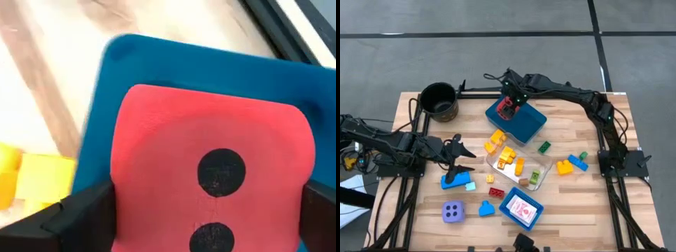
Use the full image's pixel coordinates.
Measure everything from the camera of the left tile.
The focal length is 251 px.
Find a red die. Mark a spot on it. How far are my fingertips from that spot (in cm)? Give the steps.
Where the fingertips would meet: at (208, 183), depth ≈ 10.9 cm
Red die: at (212, 192), depth ≈ 8.9 cm
Ahead = object depth - fingertip depth = 8.9 - 10.9 = -2.0 cm
Right of the fingertips ≈ 0.0 cm
Down from the fingertips ≈ 0.0 cm
Total distance = sqrt(ahead^2 + right^2 + down^2) = sqrt((-2.0)^2 + 0.0^2 + 0.0^2) = 2.0 cm
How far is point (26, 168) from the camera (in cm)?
21.3
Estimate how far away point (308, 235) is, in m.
0.09
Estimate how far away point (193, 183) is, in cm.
8.8
